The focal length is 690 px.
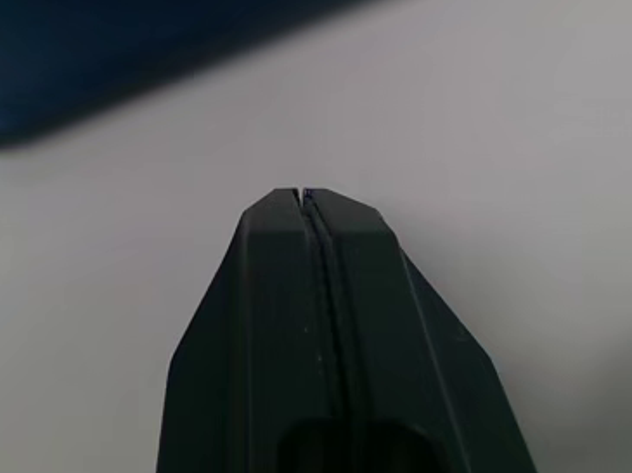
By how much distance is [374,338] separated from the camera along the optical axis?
65 mm

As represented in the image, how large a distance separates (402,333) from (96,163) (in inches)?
2.71

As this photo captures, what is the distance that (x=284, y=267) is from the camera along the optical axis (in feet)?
0.233

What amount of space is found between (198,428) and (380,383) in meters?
0.016

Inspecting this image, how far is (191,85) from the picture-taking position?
12.1 cm

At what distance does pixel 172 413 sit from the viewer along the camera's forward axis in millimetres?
61

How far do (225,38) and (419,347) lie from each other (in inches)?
3.05

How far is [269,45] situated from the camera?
0.126 m

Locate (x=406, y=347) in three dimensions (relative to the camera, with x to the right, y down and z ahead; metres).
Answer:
(0.008, 0.010, 0.065)

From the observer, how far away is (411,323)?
68 mm

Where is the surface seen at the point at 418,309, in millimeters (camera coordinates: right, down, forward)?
(10, 7, 69)

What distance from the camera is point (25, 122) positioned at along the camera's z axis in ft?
0.369

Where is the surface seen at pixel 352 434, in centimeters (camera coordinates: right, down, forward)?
(0.3, 1.7, 6.0)

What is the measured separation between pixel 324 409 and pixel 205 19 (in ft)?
0.279

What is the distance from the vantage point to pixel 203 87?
4.78 inches

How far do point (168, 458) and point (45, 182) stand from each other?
6.8cm

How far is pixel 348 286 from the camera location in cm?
7.0
